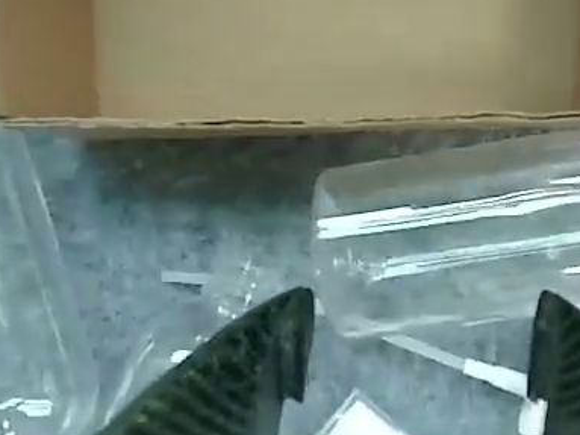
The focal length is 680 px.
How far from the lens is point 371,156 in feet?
0.619

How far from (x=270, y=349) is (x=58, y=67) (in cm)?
11.5

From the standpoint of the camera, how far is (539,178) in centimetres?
17.4

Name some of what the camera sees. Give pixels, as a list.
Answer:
- clear uncapped bottle (506,229)

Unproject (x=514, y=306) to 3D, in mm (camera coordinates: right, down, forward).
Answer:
(59, 24, 177)

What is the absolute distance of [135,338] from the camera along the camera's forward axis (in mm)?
211

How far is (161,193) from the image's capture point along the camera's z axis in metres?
0.208

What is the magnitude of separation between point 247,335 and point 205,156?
9.8cm

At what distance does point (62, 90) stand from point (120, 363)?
8.1cm

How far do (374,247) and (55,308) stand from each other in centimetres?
10.1

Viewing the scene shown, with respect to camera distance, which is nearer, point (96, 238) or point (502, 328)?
point (502, 328)

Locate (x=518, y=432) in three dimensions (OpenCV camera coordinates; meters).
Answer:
(0.060, 0.057, 0.178)

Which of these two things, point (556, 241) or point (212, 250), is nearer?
point (556, 241)

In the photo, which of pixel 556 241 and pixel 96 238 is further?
pixel 96 238

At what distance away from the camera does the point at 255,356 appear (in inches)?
4.34

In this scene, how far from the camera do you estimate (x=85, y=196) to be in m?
0.216

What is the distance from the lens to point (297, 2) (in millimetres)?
193

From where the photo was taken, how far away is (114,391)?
214 mm
